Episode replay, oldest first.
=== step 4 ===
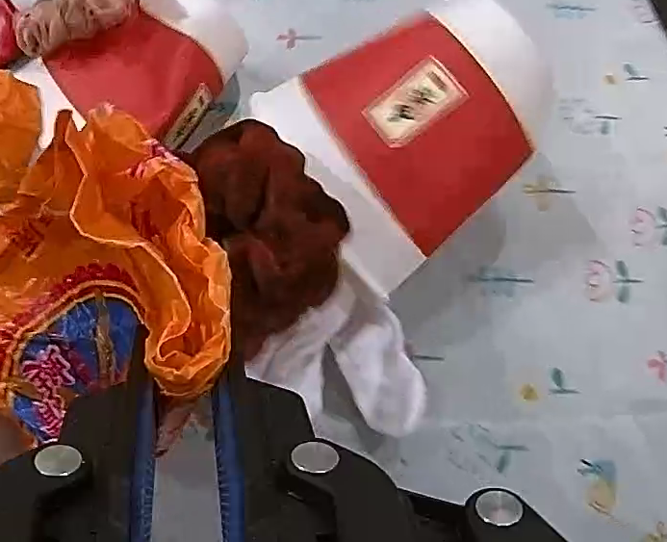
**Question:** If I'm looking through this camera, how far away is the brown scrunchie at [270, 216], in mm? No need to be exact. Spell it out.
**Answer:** One hundred forty-two millimetres

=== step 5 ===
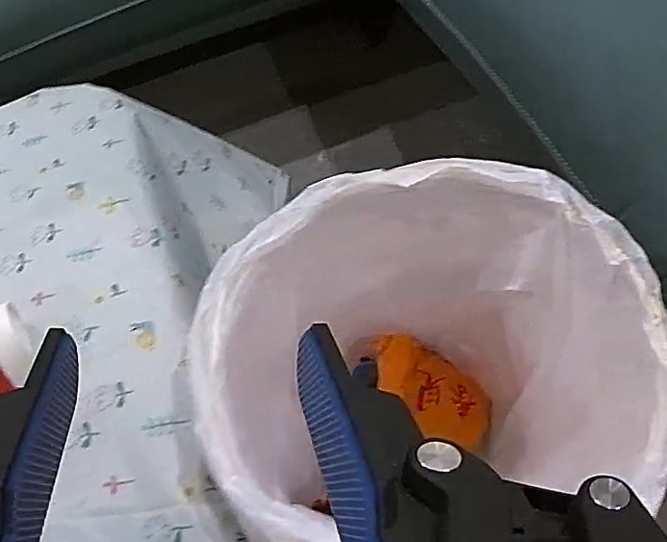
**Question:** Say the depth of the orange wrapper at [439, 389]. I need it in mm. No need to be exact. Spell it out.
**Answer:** Four hundred seventy-five millimetres

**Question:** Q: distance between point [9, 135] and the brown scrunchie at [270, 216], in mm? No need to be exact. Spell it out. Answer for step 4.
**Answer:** Ninety millimetres

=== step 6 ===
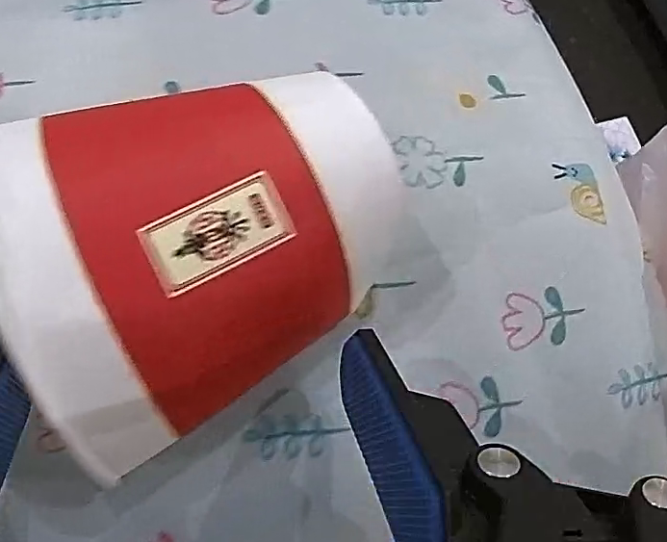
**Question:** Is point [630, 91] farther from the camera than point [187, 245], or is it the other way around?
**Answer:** Point [630, 91]

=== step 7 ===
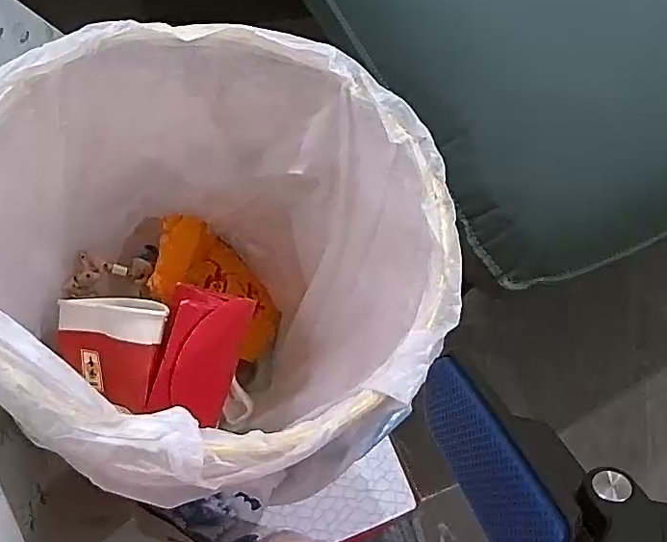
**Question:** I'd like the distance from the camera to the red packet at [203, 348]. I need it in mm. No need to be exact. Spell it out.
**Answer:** Three hundred forty millimetres

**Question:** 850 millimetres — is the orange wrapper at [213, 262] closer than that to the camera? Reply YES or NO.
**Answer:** YES

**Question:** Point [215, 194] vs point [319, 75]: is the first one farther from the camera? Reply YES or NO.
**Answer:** YES

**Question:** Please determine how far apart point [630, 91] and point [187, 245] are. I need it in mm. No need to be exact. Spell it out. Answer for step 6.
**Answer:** Eight hundred thirty millimetres

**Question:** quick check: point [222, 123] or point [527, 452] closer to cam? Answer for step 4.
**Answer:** Point [527, 452]

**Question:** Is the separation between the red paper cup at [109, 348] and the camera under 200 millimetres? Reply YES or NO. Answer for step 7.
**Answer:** NO

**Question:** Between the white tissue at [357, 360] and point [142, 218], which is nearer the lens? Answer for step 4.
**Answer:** Point [142, 218]

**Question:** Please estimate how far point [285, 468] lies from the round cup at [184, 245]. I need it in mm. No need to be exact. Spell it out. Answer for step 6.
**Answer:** Sixty-one millimetres

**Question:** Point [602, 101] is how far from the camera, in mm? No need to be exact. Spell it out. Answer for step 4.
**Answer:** Two hundred twenty-eight millimetres

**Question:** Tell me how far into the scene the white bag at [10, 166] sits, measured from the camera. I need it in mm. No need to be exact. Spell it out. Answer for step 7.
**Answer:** Two hundred eighty-four millimetres

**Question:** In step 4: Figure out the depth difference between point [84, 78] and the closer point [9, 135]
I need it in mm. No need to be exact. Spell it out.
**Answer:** Forty millimetres

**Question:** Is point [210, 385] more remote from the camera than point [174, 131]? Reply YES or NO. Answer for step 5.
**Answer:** NO

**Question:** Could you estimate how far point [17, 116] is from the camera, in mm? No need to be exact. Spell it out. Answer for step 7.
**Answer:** Two hundred seventy-seven millimetres

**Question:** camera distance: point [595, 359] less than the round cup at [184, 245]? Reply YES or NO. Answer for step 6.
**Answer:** NO

